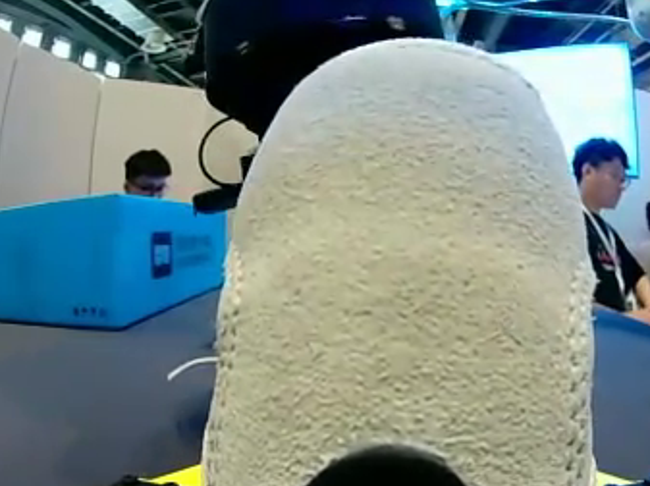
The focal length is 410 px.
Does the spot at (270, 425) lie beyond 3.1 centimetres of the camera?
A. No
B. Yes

B.

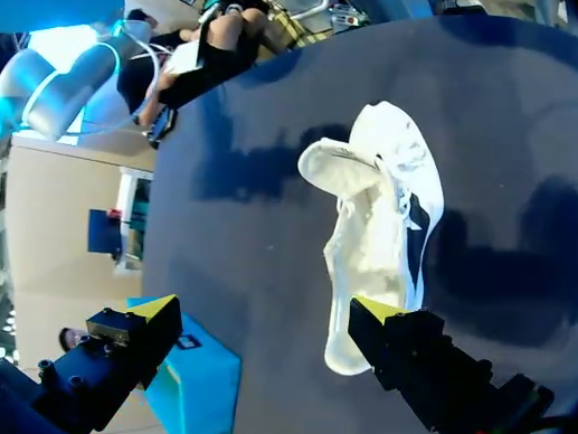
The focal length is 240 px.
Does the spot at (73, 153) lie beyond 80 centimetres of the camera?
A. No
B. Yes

B.

